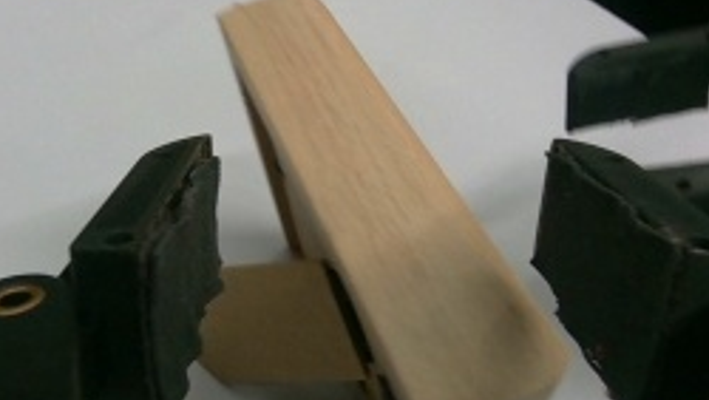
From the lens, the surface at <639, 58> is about 171 millimetres away.
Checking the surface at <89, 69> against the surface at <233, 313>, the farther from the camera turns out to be the surface at <89, 69>.
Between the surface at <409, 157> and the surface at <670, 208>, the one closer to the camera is the surface at <670, 208>.
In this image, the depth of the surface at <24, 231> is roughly 228 millimetres.
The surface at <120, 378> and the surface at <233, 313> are 116 millimetres apart.
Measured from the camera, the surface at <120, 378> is 74 millimetres away.
